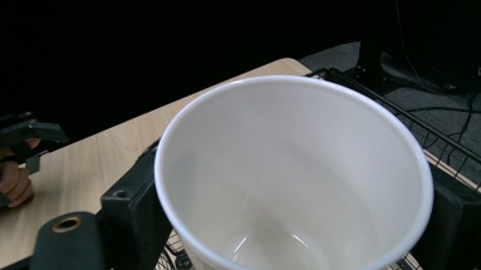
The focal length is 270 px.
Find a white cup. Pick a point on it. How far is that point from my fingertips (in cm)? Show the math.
Where the fingertips would meet: pixel (273, 156), depth ≈ 11.2 cm
White cup: pixel (294, 176), depth ≈ 11.4 cm
Ahead = object depth − fingertip depth = 11.4 − 11.2 = 0.2 cm
Right of the fingertips ≈ 0.9 cm
Down from the fingertips ≈ 0.9 cm
Distance = √(ahead² + right² + down²) = √(0.2² + 0.9² + 0.9²) = 1.3 cm
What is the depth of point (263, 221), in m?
0.14
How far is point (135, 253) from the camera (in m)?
0.06
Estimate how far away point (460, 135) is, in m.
1.21
